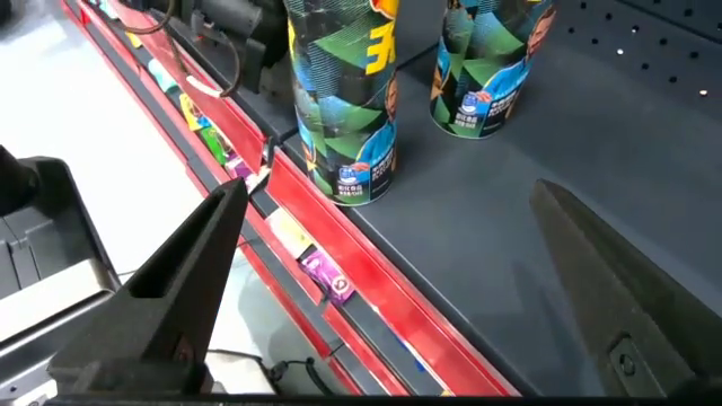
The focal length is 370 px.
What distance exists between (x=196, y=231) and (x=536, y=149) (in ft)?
0.90

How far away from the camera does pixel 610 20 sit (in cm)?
32.6

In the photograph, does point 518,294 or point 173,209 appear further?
point 173,209

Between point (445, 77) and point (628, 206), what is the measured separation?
0.16 m

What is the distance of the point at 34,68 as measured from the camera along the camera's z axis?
1.73 m

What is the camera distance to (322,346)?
0.99 meters

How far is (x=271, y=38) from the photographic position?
0.28 m

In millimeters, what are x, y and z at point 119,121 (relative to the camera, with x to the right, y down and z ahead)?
(-1005, -355, 1559)

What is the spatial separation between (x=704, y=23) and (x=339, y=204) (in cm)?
31.1

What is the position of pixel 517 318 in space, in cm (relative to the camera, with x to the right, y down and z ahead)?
(9.5, 6.8, 22.4)

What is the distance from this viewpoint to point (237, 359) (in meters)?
0.92

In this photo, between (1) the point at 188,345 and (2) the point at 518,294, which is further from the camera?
(2) the point at 518,294

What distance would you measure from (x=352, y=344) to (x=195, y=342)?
0.58 m

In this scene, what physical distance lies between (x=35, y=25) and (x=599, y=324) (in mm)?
2620

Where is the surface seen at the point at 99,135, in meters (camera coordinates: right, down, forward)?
(-1.064, -0.288, 1.528)

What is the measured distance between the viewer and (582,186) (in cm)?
27.6

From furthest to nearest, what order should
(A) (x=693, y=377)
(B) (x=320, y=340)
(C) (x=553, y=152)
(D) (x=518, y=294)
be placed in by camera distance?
1. (B) (x=320, y=340)
2. (C) (x=553, y=152)
3. (D) (x=518, y=294)
4. (A) (x=693, y=377)

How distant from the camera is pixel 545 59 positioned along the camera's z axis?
0.35m

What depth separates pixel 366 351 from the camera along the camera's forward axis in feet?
2.03

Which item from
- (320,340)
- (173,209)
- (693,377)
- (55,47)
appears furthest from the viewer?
(55,47)

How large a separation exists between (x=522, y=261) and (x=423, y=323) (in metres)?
0.08

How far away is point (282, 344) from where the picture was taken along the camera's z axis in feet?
3.52

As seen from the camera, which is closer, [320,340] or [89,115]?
[320,340]
